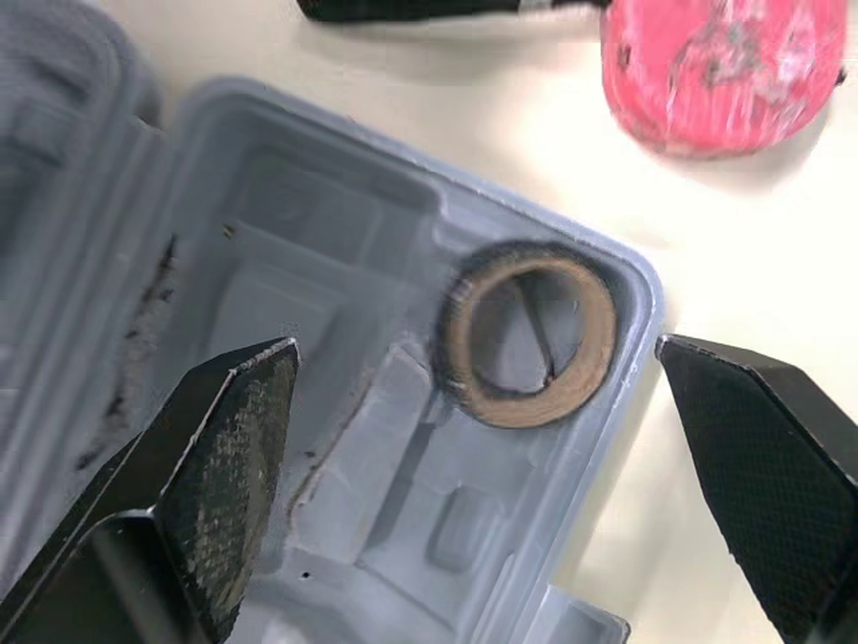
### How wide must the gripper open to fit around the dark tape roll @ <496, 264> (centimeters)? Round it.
4 centimeters.

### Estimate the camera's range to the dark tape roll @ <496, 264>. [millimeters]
117 millimeters.

